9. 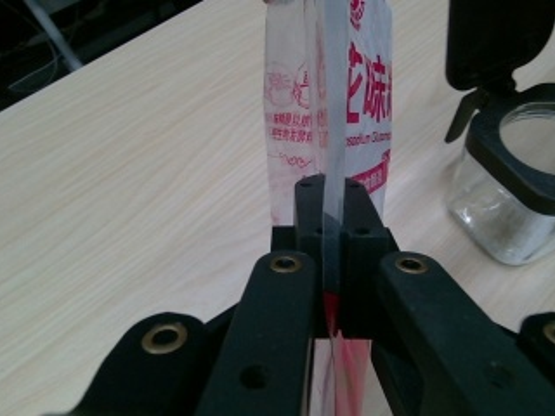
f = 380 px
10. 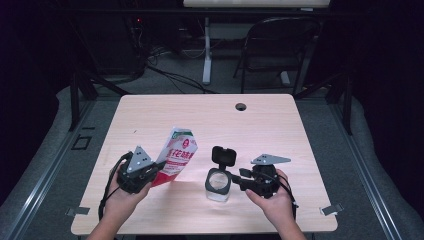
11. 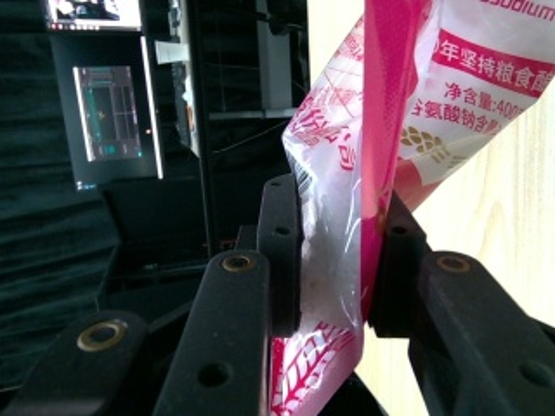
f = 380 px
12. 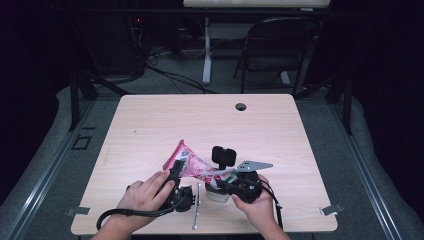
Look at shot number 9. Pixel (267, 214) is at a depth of 11.8 inches.
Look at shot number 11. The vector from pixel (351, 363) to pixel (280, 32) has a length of 51.9 inches.
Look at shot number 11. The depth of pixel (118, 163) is 63.2 inches.
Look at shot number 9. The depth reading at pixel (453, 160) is 11.7 inches.
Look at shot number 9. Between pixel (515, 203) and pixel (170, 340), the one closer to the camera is pixel (170, 340).
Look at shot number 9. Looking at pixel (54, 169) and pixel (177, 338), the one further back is pixel (54, 169).
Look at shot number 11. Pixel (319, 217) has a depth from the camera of 3.6 inches.
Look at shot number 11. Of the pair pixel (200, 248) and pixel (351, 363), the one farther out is pixel (200, 248).
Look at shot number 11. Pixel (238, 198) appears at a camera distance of 69.6 inches.
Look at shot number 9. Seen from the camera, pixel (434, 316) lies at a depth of 2.3 inches.
